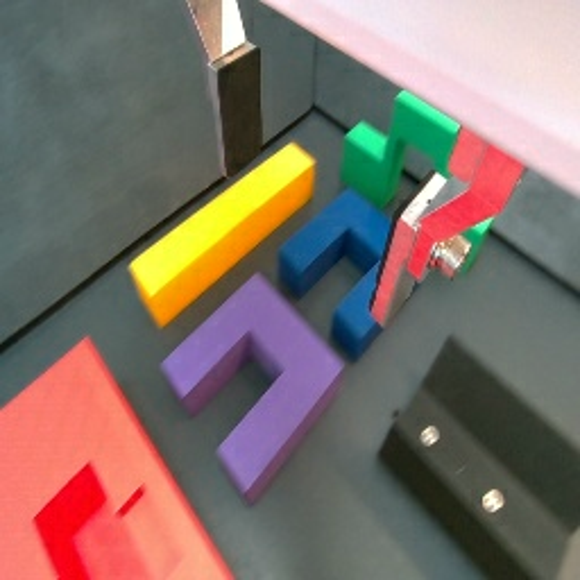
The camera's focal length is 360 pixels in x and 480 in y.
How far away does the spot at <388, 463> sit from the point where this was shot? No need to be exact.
About 260 millimetres.

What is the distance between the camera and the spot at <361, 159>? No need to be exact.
About 385 millimetres.

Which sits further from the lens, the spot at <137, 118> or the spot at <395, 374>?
The spot at <137, 118>.

